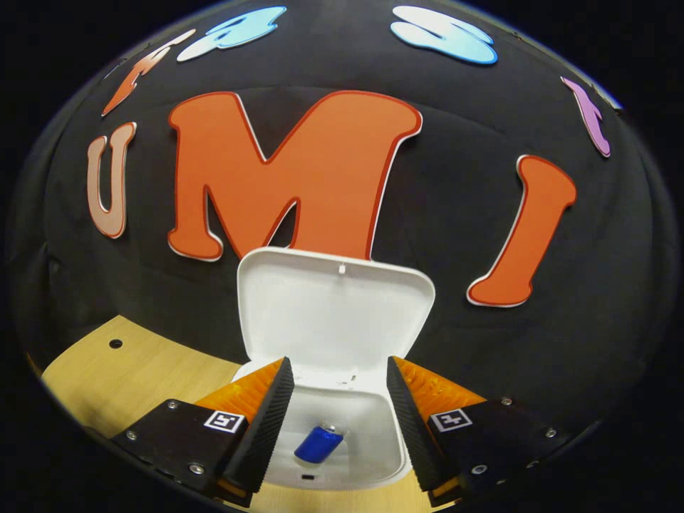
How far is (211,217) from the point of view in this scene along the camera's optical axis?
281 mm

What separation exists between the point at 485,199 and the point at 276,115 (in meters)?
0.294

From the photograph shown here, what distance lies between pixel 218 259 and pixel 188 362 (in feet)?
1.306

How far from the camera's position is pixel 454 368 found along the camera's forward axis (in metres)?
0.417

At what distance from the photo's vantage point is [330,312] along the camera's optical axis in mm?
206

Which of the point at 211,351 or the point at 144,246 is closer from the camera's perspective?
the point at 144,246

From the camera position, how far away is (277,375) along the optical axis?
4.38 inches

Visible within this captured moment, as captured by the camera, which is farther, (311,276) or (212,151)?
(212,151)

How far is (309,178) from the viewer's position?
25.3 centimetres

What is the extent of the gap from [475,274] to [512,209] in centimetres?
12.7

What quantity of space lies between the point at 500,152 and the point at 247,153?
0.333 metres

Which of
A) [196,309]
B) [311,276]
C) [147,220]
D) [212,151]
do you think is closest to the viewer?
[311,276]

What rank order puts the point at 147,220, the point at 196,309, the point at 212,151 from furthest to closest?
1. the point at 196,309
2. the point at 147,220
3. the point at 212,151

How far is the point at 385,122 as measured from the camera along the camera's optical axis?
219 millimetres

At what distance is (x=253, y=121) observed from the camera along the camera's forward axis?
220mm

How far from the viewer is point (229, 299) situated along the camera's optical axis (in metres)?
0.351

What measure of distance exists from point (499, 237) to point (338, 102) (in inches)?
11.75

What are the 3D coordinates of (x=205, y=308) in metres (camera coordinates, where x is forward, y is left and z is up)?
(0.368, 0.260, -0.111)

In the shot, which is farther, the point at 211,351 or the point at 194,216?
the point at 211,351

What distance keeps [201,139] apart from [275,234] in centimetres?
19.0

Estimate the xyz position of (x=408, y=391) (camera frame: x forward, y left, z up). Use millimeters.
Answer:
(91, -34, -76)

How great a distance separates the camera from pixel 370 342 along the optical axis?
0.218 m

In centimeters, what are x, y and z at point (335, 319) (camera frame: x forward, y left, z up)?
(21.0, 0.6, -6.8)
